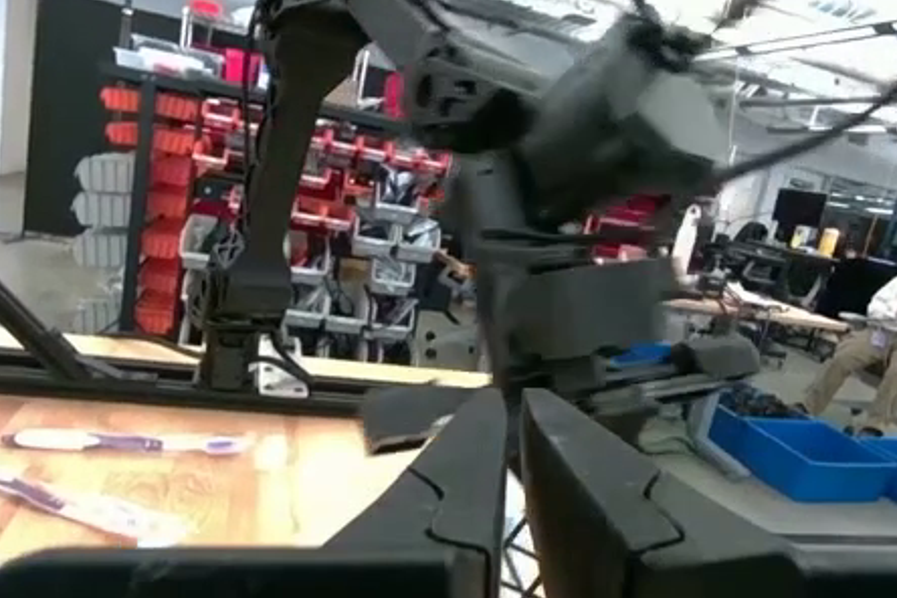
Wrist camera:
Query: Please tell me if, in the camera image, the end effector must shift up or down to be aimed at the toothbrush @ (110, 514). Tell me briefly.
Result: In the picture, down.
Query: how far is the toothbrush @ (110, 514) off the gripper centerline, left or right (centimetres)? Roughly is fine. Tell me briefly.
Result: My estimate is 25 cm to the left.
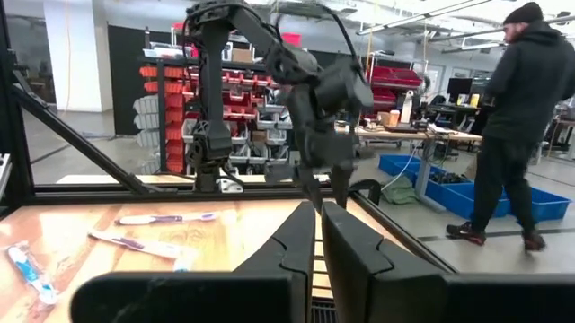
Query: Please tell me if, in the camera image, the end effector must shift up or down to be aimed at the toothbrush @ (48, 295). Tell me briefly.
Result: In the picture, down.
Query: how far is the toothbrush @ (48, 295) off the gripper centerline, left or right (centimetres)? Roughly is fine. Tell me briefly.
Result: My estimate is 31 cm to the left.
